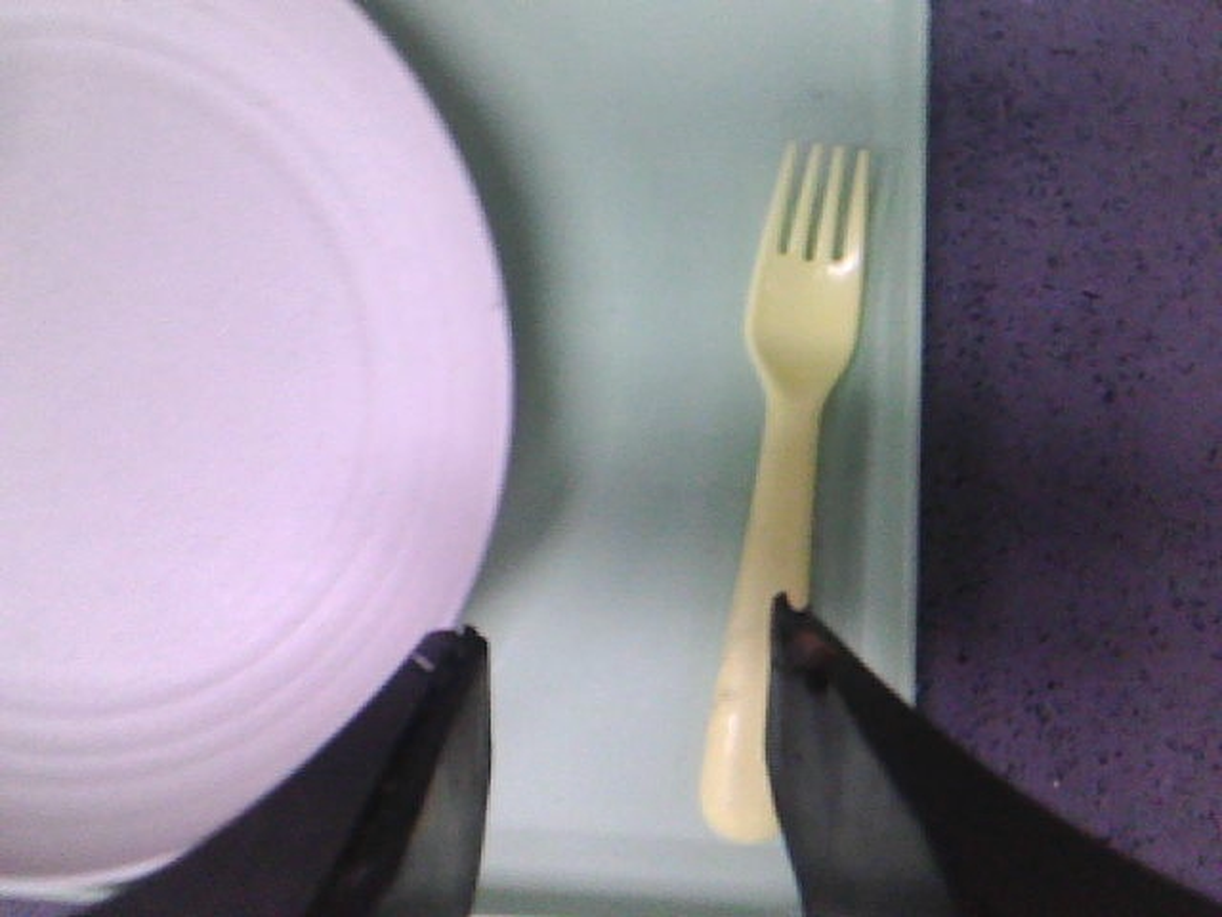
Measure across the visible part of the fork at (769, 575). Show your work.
Actual size ≈ 15.9 cm
Opposite edges: (737, 841), (823, 147)
Apparent size = sqrt((823 - 737)^2 + (841 - 147)^2) = 699 px
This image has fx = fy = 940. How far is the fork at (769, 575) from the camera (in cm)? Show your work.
Distance from the camera = focal length * actual size / apparent size = 940 * 15.9 / 699 = 21.4 cm
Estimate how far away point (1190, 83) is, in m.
0.214
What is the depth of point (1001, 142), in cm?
21.7
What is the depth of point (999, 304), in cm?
21.7
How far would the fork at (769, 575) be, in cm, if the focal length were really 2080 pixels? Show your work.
Distance from the camera = focal length * actual size / apparent size = 2080 * 15.9 / 699 = 47.3 cm
